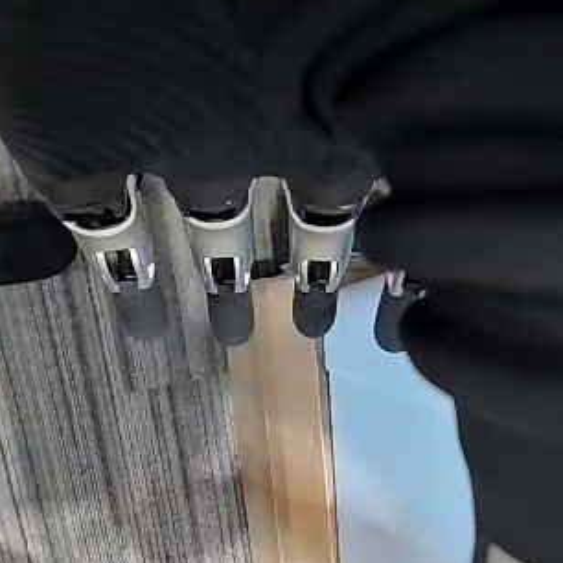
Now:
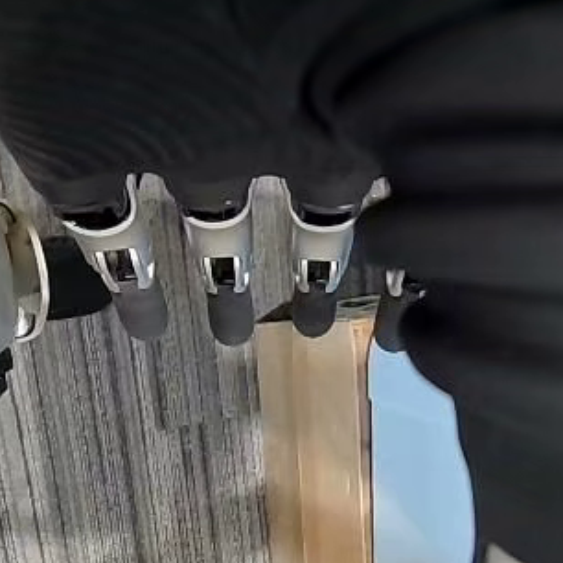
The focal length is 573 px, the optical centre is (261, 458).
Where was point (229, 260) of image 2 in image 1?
on the gripper
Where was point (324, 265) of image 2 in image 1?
on the gripper
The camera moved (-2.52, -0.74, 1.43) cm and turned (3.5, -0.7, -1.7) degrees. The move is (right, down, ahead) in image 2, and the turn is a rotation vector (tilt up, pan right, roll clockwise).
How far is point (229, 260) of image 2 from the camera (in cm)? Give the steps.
In image 1: it moves with the camera, so can't triangulate
Depth ≈ 15.3 cm
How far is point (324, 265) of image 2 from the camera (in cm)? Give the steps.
In image 1: it moves with the camera, so can't triangulate
Depth ≈ 15.4 cm
